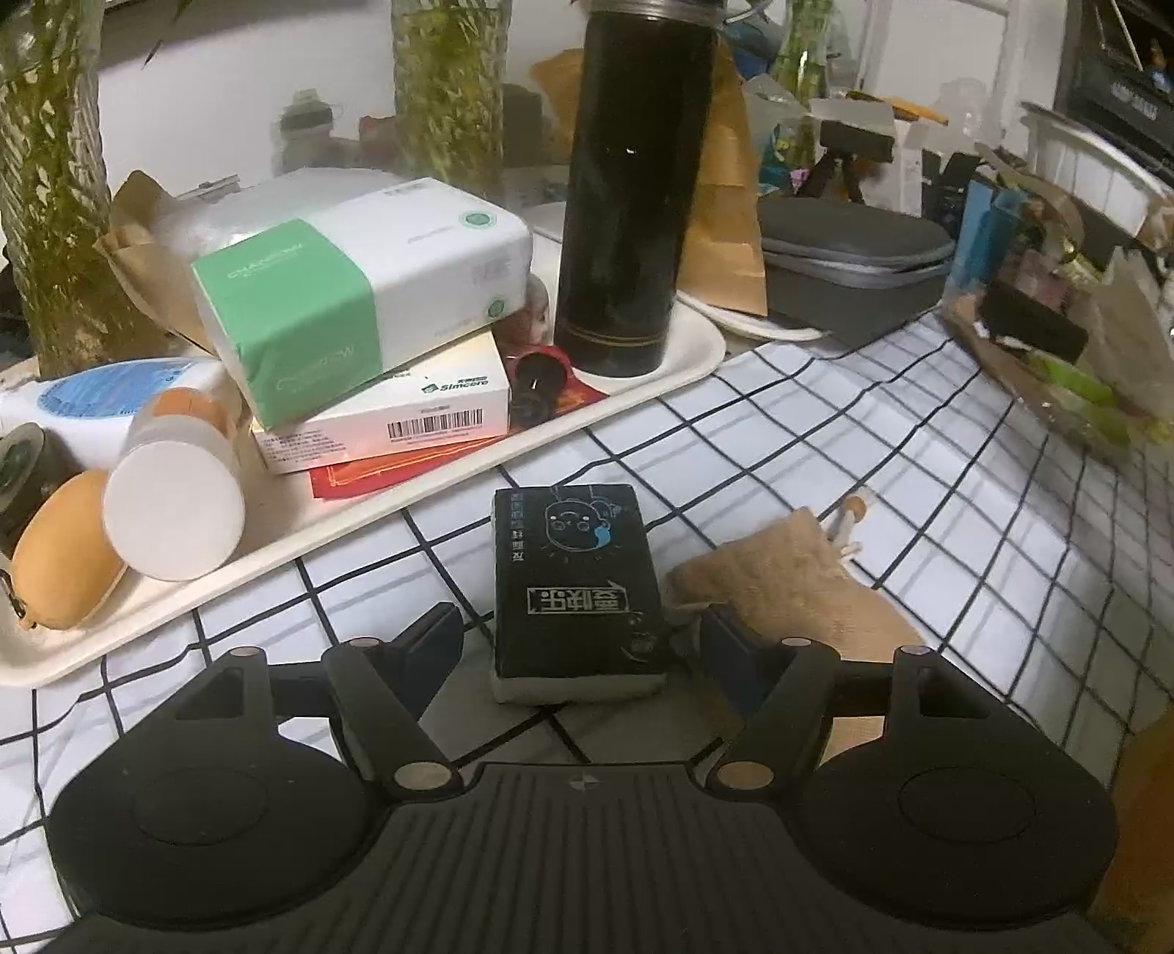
Q1. Checking: how far is the green-and-white tissue box from my camera right now? (in centimetres) Tell me briefly.
A1. It's about 17.4 centimeters away.

Q2. Locate a black soft tissue pack with one point.
A2. (577, 580)

Q3. Work out how far the cream tray at (661, 382) is from the camera's viewpoint. (in centimetres) Tell me briefly.
A3. Approximately 26.8 centimeters.

Q4. Find the tall black flask. Give the pixel, then the depth in centimetres.
A4. (632, 191), 22.5 centimeters

